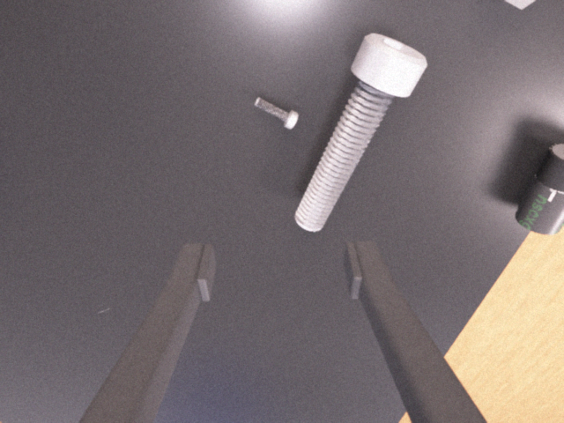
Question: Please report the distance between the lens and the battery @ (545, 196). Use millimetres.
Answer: 205 mm

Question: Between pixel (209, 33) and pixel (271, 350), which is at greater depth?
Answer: pixel (271, 350)

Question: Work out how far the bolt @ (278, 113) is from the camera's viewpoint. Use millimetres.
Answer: 189 mm

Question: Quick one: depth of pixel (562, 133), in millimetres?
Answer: 201 mm

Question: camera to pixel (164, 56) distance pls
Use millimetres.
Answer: 177 mm

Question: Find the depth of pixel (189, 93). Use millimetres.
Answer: 189 mm

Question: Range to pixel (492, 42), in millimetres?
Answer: 171 mm

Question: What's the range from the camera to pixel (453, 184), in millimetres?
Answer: 225 mm

